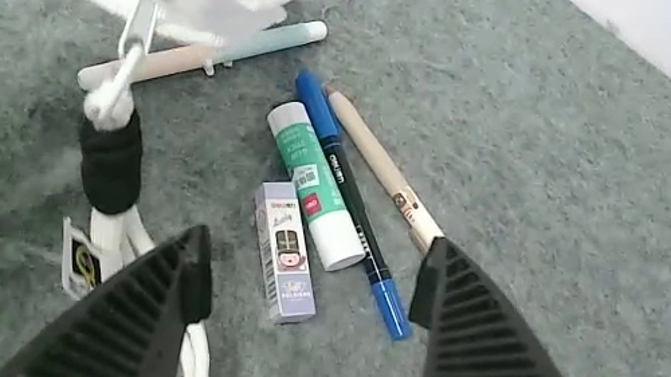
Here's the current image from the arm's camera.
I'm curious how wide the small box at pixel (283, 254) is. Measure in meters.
0.02

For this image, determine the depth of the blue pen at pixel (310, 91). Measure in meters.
0.32

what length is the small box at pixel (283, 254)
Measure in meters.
0.06

